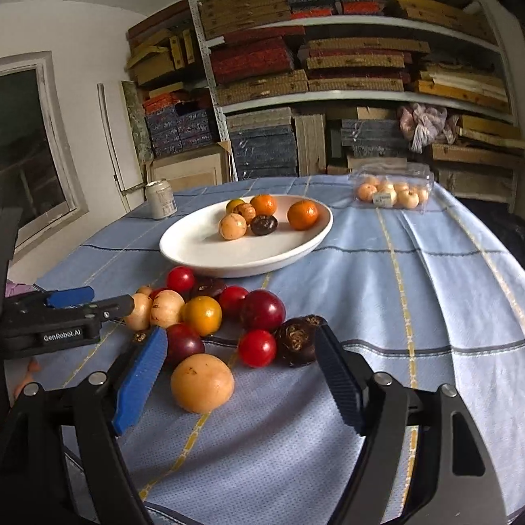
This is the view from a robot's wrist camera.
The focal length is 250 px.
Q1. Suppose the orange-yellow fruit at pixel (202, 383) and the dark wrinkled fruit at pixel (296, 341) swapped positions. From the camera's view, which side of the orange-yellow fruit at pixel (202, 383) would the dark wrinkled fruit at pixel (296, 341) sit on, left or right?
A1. left

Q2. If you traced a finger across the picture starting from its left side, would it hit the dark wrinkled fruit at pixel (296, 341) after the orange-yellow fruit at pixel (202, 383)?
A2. yes

